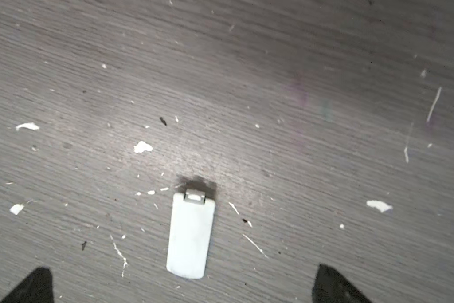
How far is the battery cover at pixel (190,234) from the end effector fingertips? About 9 centimetres from the battery cover.
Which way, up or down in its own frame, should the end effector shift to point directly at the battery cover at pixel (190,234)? You'd move down.
